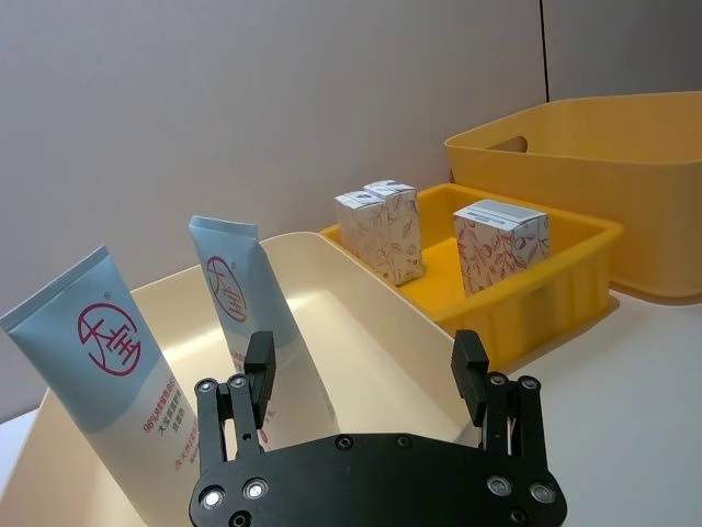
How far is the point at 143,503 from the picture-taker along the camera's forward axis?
219 millimetres

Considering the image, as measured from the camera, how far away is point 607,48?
58.2cm

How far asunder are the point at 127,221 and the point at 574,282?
0.406 meters

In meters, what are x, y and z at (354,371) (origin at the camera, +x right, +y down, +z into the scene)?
(0.004, 0.089, 0.364)

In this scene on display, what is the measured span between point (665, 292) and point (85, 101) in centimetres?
51.6

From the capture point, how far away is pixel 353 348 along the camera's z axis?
393 millimetres

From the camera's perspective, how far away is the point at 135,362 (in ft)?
0.722

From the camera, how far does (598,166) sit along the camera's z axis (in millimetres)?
329

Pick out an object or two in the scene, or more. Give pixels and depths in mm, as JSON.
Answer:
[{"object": "tubes", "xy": [111, 352], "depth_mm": 208}]

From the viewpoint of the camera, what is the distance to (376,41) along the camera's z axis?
46.5 centimetres

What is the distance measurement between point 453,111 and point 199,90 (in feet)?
0.967

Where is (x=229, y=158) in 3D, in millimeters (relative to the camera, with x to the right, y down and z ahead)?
(-124, -110, 446)

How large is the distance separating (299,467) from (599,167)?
32.3cm

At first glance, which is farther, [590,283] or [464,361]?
[590,283]

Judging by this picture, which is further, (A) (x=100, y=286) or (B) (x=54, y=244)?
(B) (x=54, y=244)

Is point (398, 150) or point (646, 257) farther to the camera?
point (398, 150)

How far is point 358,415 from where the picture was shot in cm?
31.7

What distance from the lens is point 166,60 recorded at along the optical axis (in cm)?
39.7
